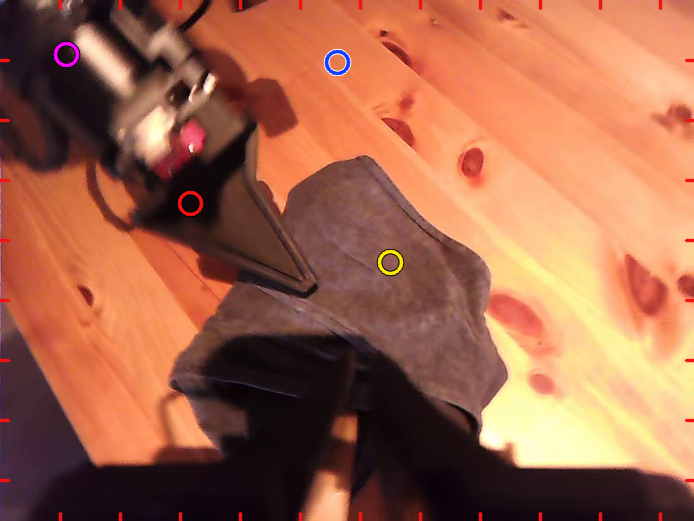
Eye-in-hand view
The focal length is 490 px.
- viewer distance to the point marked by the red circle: 21 cm
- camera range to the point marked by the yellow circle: 30 cm
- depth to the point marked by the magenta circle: 18 cm
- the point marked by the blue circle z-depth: 39 cm
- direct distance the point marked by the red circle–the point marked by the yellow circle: 13 cm
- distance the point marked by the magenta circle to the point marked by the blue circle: 24 cm
